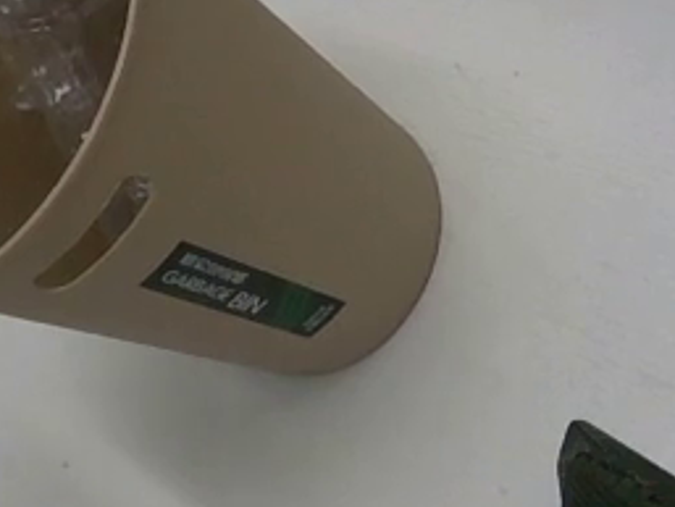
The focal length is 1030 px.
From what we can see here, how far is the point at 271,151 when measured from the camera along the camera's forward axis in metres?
0.424

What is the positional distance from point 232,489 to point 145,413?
0.090 metres

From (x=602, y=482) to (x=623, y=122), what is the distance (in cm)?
41.5

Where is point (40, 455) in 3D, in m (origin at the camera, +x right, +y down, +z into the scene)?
(-0.201, 0.137, 0.684)

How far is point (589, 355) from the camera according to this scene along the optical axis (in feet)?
1.597

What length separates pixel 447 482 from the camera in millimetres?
508

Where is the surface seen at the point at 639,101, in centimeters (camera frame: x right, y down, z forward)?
(14.7, -7.4, 51.2)

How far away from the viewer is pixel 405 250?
52.4 centimetres

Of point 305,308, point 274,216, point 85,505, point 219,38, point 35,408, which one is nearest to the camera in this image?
point 219,38

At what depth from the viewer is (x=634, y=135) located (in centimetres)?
50.8

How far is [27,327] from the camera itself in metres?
0.733

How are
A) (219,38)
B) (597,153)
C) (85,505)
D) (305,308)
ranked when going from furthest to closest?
(85,505) → (597,153) → (305,308) → (219,38)

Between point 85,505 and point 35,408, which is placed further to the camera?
point 35,408

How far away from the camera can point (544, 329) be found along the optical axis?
1.651 feet

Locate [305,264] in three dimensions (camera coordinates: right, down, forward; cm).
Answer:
(-1.4, 0.5, 46.3)

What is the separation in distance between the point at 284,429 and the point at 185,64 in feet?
0.861

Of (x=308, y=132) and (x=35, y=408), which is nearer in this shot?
(x=308, y=132)

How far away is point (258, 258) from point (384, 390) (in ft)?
0.457

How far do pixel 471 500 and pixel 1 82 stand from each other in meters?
0.311

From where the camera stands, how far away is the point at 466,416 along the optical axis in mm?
514

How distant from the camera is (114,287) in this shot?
40.2 centimetres

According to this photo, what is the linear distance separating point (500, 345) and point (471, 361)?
1.7 centimetres

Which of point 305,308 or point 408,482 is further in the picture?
point 408,482
